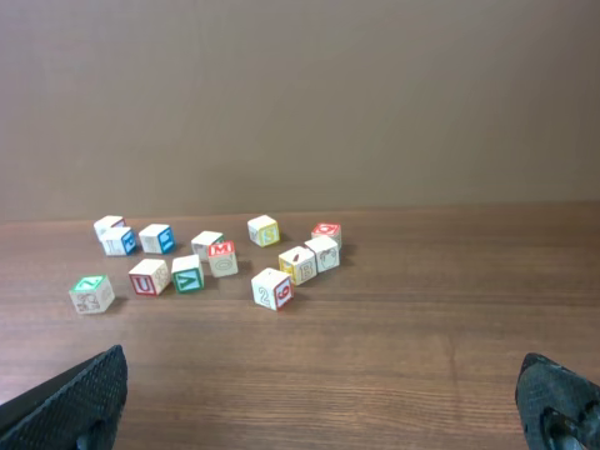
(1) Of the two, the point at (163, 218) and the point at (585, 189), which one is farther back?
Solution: the point at (163, 218)
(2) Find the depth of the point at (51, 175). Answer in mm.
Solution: 691 millimeters
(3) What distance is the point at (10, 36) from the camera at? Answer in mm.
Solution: 595 millimeters
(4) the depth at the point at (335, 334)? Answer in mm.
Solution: 379 millimeters
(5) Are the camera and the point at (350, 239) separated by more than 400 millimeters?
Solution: yes
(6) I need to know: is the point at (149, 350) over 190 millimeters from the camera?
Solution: yes
